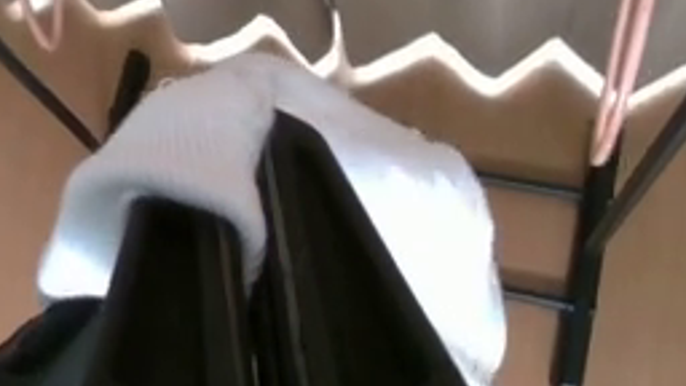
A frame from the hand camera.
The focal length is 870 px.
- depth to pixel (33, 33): 5 ft
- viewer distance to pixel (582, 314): 4 ft
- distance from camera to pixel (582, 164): 5 ft
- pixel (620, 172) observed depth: 5 ft
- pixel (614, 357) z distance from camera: 4 ft
